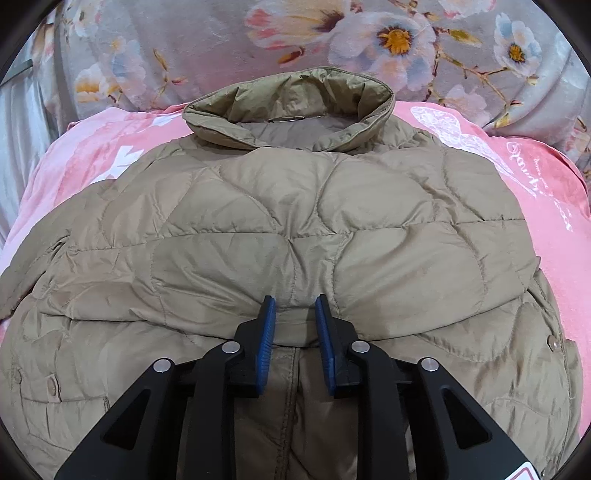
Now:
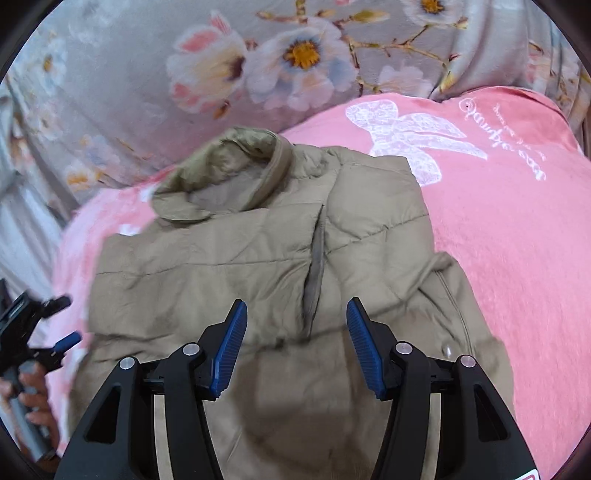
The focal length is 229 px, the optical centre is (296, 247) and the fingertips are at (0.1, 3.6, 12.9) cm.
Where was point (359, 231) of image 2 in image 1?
[482, 212]
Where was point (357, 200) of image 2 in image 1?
[472, 183]
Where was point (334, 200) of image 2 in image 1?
[451, 175]
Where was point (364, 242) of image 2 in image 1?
[486, 225]
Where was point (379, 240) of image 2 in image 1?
[499, 228]
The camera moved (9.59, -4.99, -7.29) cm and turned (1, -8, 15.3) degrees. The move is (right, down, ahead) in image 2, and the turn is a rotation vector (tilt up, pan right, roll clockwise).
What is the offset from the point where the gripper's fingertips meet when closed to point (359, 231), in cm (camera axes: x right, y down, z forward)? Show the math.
Match in image 1: (482, 212)
Lens distortion: too large to triangulate
Depth by eye ≈ 18.6 cm
Right of the camera = (x − centre x) × depth / focal length = (359 − 296) × 18.6 / 229 = 5.1 cm
Down from the camera = (y − centre y) × depth / focal length = (231 − 247) × 18.6 / 229 = -1.3 cm
From the fingertips = (right, down, depth) − fingertips = (5.1, -1.3, 18.6) − (0.1, 3.6, 12.9) = (5.0, -4.9, 5.7) cm
Is that point where the fingertips would close? no
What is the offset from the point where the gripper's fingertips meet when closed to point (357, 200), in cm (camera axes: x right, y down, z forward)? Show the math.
Match in image 1: (472, 183)
Lens distortion: too large to triangulate
Depth by eye ≈ 20.1 cm
Right of the camera ≈ 5.6 cm
Down from the camera ≈ -4.3 cm
From the fingertips = (right, down, depth) − fingertips = (5.6, -4.3, 20.1) − (0.1, 3.6, 12.9) = (5.5, -7.9, 7.2) cm
Is that point where the fingertips would close? no
